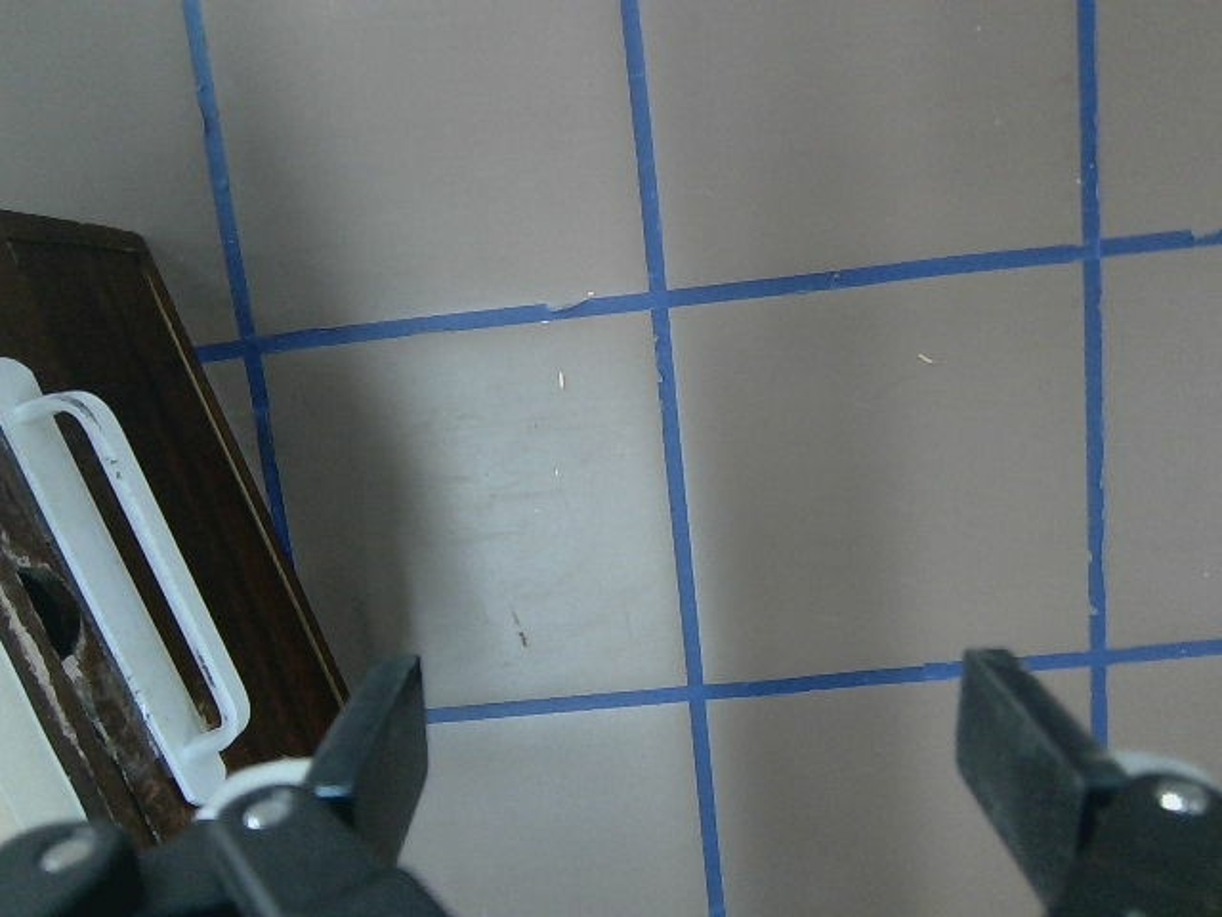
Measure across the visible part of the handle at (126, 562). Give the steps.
Real span ≈ 16.2 cm
Opposite edges: (45, 395), (218, 751)
Span in pixels = √((218 - 45)² + (751 - 395)²) = 396 px
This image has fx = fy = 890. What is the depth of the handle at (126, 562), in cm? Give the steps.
Depth = focal length · real span / span in pixels = 890 · 16.2 / 396 = 36.4 cm
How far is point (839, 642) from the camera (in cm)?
52.7
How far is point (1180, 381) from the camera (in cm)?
49.3
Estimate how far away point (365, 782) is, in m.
0.11
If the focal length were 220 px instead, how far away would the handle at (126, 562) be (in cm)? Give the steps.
Depth = focal length · real span / span in pixels = 220 · 16.2 / 396 = 9.0 cm
